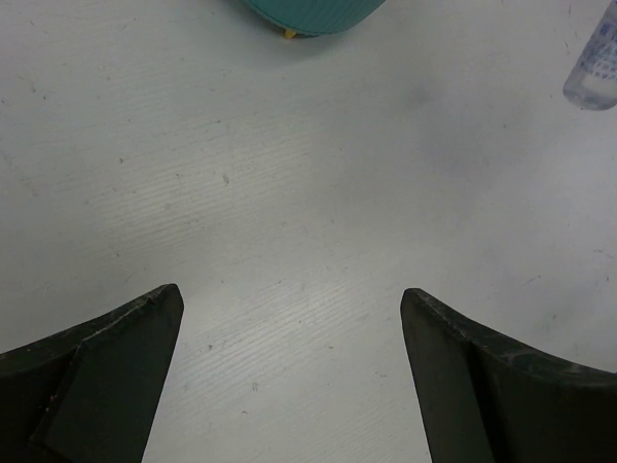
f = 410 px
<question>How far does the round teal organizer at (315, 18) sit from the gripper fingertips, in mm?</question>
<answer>213</answer>
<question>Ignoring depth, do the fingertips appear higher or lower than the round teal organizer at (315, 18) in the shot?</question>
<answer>lower</answer>
